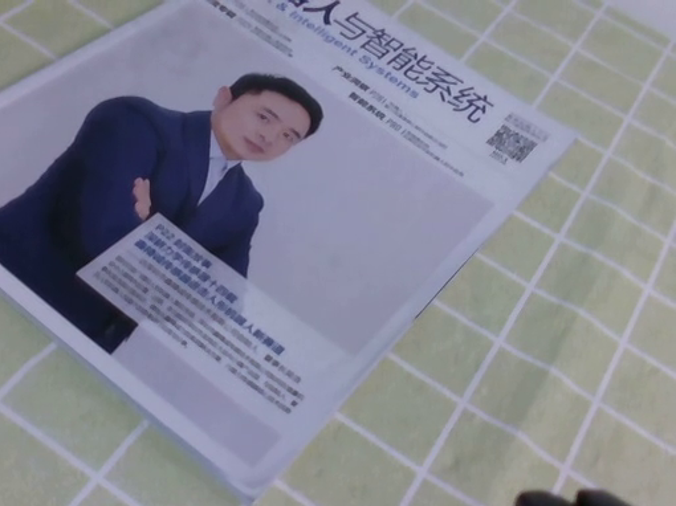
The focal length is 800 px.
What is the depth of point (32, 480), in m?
0.28
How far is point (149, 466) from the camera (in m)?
0.29
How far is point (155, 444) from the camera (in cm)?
29.9
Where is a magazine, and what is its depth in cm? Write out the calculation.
Position in the image: (227, 199)
Edge pixels: (90, 44), (410, 323)
Apparent size = sqrt((410 - 90)**2 + (323 - 44)**2) = 425 px
Real size ~ 21.2 cm
Distance from the camera = focal length * real size / apparent size = 800 * 21.2 / 425 = 39.9 cm
